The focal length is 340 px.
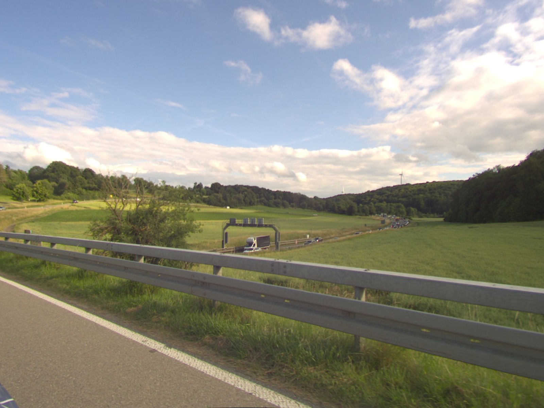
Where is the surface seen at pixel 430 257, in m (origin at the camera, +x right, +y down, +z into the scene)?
(21.98, 7.31, 49.06)

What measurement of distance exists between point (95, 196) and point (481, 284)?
33.3 metres

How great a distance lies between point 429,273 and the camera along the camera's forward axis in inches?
1507

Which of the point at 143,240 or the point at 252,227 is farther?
the point at 252,227

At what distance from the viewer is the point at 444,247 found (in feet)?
206

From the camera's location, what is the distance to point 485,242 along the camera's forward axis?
70812mm

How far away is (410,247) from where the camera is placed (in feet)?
221

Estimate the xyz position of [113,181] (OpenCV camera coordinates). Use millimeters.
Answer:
(-10700, -1453, 22160)

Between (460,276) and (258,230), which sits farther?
(258,230)

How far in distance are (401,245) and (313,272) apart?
122 feet

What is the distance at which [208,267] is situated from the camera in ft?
137

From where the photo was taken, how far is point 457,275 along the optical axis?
123 ft

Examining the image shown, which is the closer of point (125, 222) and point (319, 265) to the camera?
point (125, 222)

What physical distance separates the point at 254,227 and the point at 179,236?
158ft

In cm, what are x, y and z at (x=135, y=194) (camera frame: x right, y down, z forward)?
(-926, -64, 2237)

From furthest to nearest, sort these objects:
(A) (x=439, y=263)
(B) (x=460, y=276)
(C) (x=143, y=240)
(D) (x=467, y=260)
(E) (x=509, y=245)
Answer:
(E) (x=509, y=245), (D) (x=467, y=260), (A) (x=439, y=263), (B) (x=460, y=276), (C) (x=143, y=240)

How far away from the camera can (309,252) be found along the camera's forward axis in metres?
61.7

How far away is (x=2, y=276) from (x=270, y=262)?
138 feet

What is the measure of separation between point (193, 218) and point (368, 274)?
2351cm

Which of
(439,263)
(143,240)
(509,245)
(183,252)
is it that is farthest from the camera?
(509,245)

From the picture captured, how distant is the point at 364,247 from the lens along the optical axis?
70477 millimetres

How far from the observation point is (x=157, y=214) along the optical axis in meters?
20.8

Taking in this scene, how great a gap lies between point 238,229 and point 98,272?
1991 inches
